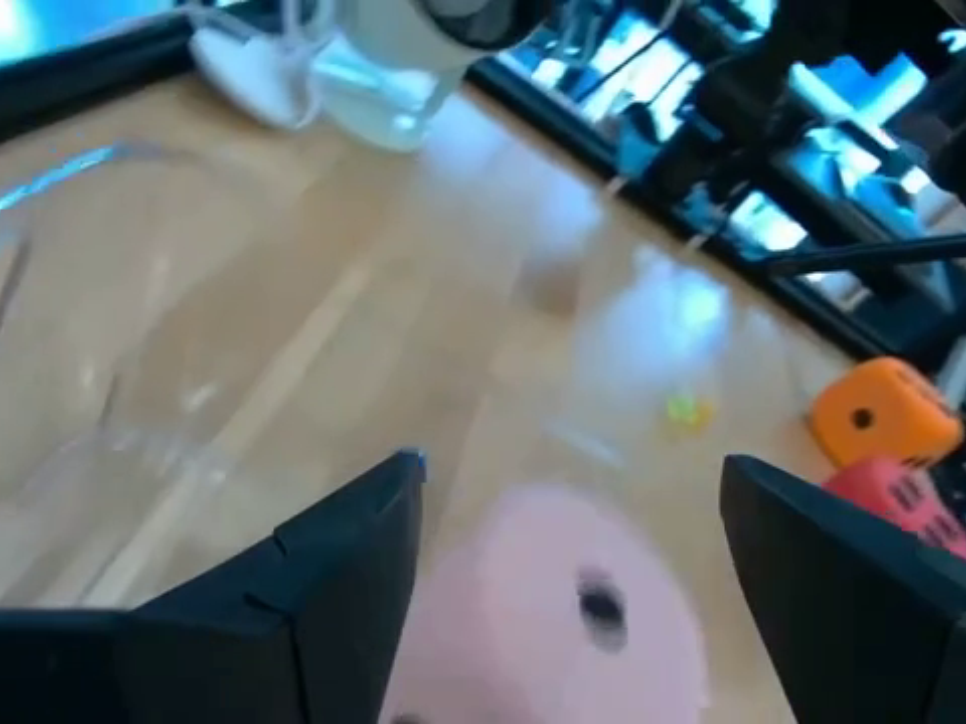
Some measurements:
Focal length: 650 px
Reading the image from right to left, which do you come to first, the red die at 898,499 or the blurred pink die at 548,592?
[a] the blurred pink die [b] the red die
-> b
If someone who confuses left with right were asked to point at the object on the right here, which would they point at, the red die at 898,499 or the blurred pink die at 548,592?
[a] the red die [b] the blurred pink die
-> b
